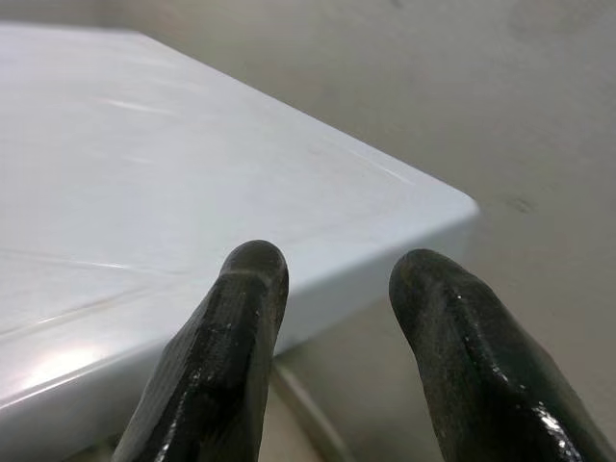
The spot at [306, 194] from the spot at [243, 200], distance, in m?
around 0.042 metres
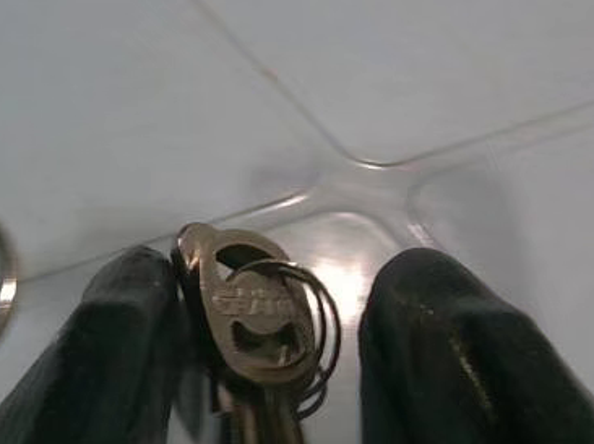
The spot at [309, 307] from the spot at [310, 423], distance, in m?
around 0.020 metres
